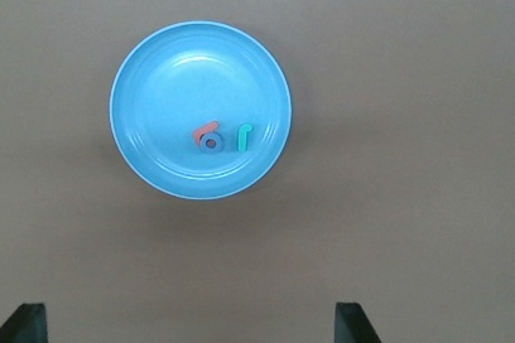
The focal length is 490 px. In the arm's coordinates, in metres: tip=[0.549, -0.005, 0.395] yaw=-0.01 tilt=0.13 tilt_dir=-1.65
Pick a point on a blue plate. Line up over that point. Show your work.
Blue plate: at (201, 110)
Spot straight below the gripper: (217, 107)
Error right in the picture ≈ -0.018 m
Error up in the picture ≈ -0.002 m
Picture right, in the arm's axes = (cos(yaw), sin(yaw)) = (cos(-0.01), sin(-0.01)) = (1.000, -0.010)
Picture up, in the arm's axes = (-sin(yaw), cos(yaw)) = (0.010, 1.000)
Move = error right × picture right + error up × picture up = -0.018 × (1.000, -0.010) + (-0.002) × (0.010, 1.000) = (-0.018, -0.002) m
New position = tip + move = (0.549, -0.005) + (-0.018, -0.002) = (0.531, -0.007) m
Length of the move = √((-0.018)² + (-0.002)²) = 0.018 m
Lined up already (within 0.02 m)? 0.018 < 0.02, so yes
